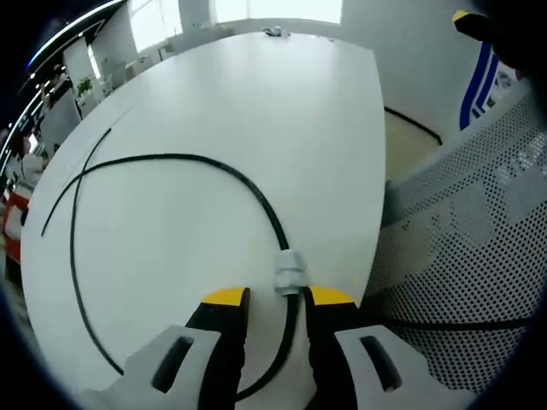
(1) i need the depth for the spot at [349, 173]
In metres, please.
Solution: Roughly 0.180 m from the viewpoint.
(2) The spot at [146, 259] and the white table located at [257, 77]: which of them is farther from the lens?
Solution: The white table located at [257, 77] lies farther out.
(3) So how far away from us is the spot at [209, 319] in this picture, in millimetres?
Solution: Estimated at 68 mm.
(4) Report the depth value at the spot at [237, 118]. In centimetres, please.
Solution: 23.2 cm.
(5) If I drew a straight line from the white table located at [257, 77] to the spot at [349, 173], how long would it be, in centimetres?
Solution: I get 30.5 cm.
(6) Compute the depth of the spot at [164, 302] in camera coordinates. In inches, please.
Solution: I'd estimate 4.5 in.
